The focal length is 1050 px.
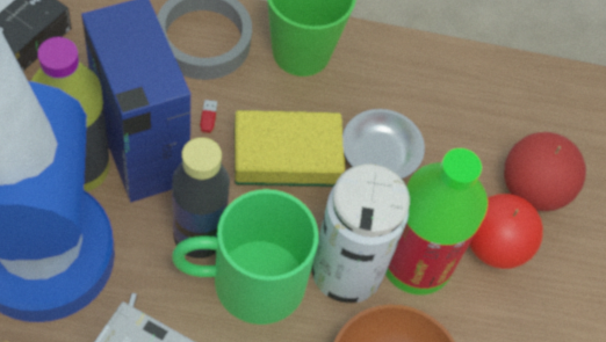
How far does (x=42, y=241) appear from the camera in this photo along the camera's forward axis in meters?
0.777

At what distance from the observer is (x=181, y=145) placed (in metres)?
0.903

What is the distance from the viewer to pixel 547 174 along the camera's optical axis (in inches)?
37.03

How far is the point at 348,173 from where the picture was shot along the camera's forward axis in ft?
2.702

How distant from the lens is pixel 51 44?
81.9cm

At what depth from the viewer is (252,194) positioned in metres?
0.862

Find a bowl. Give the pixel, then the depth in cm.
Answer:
(383, 142), 101.0 cm

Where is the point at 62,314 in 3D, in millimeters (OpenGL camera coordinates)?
(-203, -121, -884)

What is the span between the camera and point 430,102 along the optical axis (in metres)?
1.043

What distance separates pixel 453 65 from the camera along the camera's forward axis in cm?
106.8

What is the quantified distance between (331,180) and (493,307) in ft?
0.611

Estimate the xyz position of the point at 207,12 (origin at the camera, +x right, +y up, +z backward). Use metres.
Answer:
(-0.097, 0.161, -1.070)
